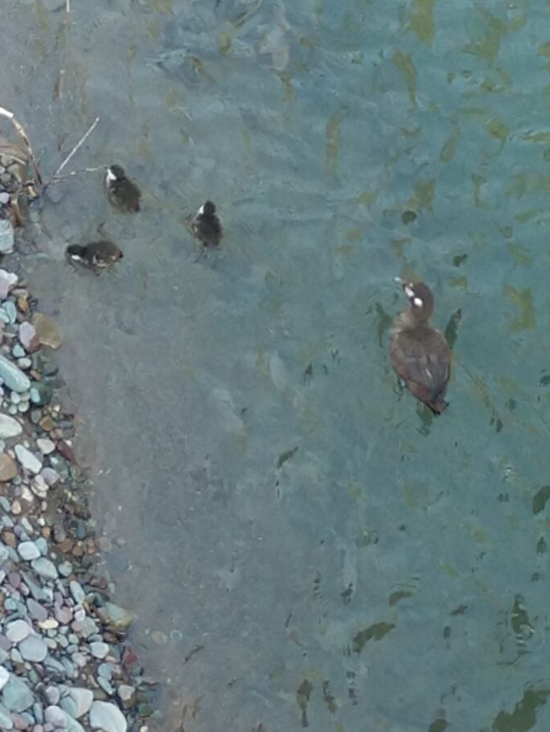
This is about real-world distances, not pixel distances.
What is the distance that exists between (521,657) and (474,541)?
2.32ft

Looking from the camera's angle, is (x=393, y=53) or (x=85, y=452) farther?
(x=393, y=53)

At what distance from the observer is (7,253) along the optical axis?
7.01 metres

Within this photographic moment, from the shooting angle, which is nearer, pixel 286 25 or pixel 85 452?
pixel 85 452

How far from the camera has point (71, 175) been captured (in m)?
7.43

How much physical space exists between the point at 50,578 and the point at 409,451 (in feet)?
7.53

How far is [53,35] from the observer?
7.93 meters

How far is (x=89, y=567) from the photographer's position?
6176 mm

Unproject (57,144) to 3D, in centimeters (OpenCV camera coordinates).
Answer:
(-152, -155, 752)

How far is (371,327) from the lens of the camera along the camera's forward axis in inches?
279

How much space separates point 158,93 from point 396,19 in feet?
6.14

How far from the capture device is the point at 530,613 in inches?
246

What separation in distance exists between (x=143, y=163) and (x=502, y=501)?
11.0ft

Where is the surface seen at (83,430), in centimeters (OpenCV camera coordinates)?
(-116, 40, 656)

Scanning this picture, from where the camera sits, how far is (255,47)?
7950 mm

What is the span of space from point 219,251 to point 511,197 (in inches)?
81.0

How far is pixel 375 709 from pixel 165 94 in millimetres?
4479

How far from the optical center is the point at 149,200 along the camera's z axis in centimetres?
740

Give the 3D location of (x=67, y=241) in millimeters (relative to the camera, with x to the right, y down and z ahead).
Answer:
(-1383, -828, 7189)

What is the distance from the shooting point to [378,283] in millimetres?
7202
